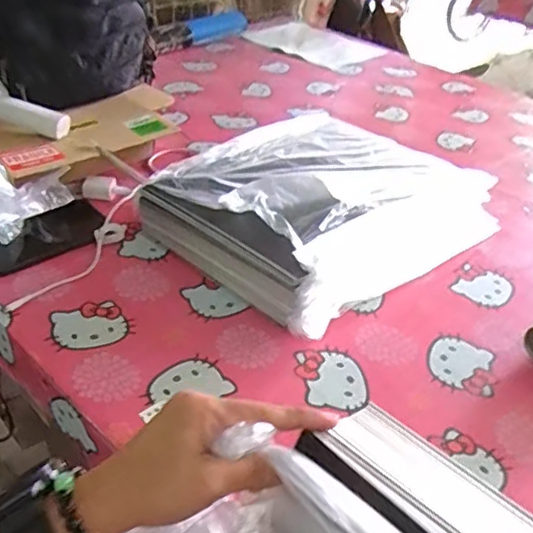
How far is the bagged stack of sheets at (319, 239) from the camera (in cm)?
79.6
